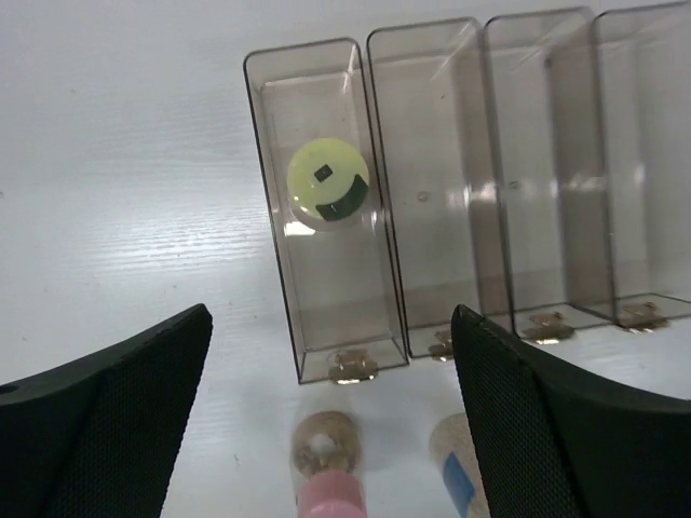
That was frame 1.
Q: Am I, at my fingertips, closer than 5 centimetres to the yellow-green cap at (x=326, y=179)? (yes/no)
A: no
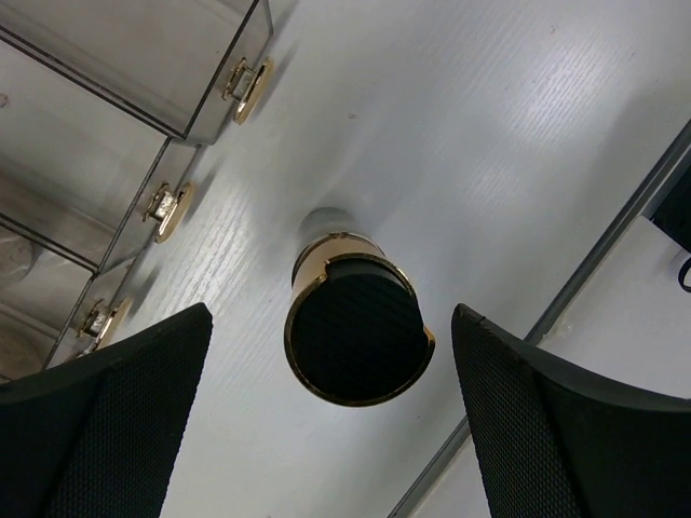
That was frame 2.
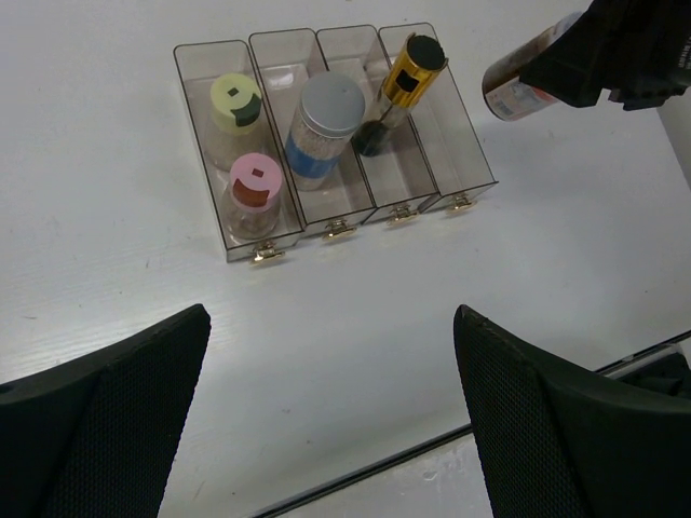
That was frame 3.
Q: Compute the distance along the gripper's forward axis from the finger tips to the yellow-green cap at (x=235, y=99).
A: approximately 27.9 centimetres
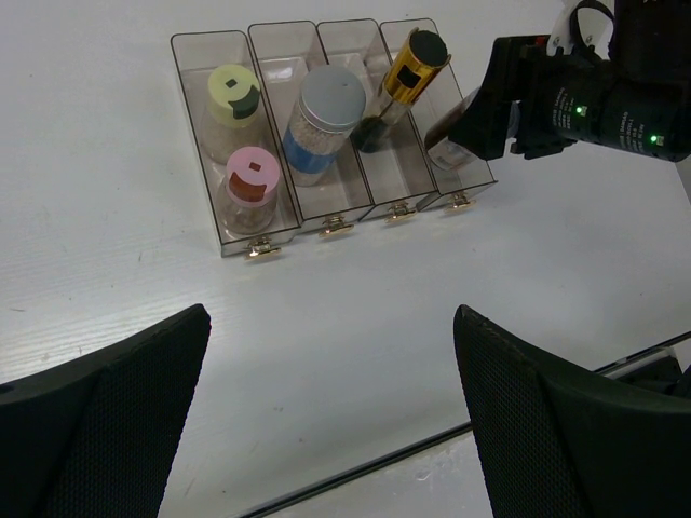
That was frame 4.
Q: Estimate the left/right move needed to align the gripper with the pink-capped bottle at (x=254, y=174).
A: left by 7.6 centimetres
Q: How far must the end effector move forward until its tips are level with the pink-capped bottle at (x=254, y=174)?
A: approximately 21.4 centimetres
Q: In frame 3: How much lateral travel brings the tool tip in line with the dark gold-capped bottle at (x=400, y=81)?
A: right by 5.5 centimetres
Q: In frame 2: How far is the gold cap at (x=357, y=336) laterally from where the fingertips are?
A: right by 0.9 centimetres
